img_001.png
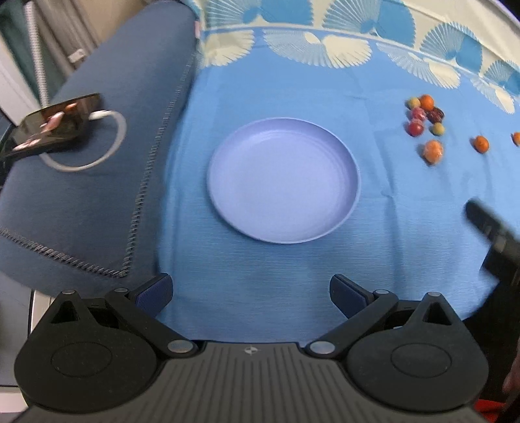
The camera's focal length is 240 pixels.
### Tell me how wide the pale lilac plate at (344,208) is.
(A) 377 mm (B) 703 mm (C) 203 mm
(C)

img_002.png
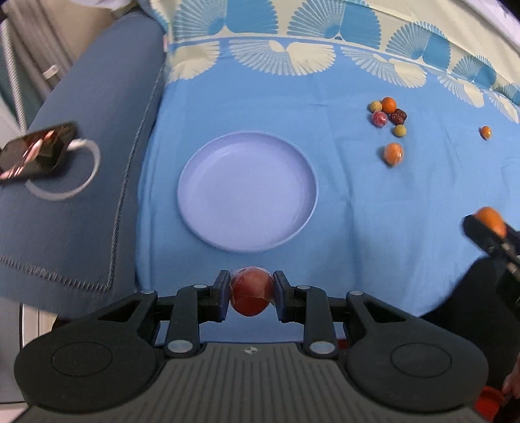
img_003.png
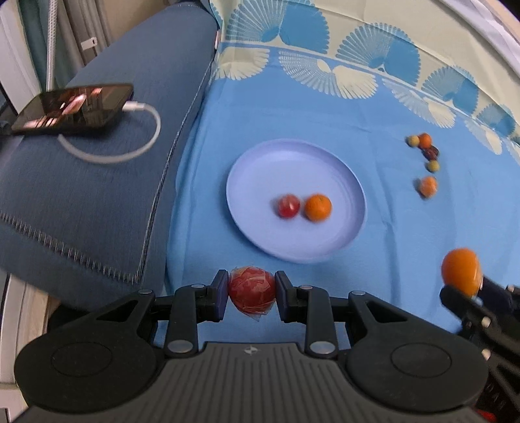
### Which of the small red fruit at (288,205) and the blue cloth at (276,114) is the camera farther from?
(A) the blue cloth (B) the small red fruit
(A)

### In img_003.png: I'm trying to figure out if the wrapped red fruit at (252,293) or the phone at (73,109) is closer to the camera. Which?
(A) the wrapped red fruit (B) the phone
(A)

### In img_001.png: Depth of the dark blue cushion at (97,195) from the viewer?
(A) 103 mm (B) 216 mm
(B)

